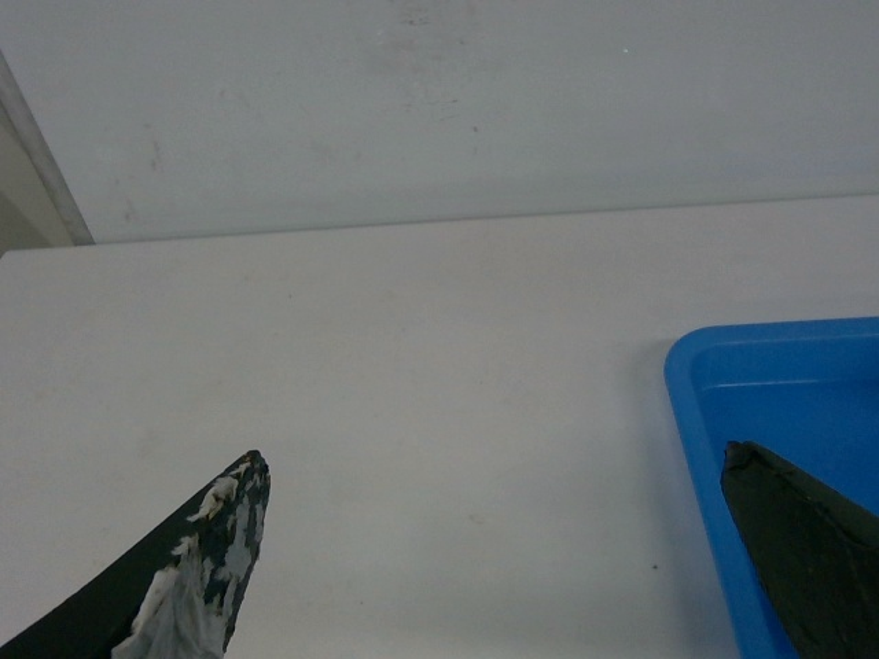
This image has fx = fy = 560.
The approach depth from the fingertips to the blue box located at <791, 387> is about 0.183m.
The off-center distance of the blue box located at <791, 387> from the gripper centerline is 0.187m to the right.
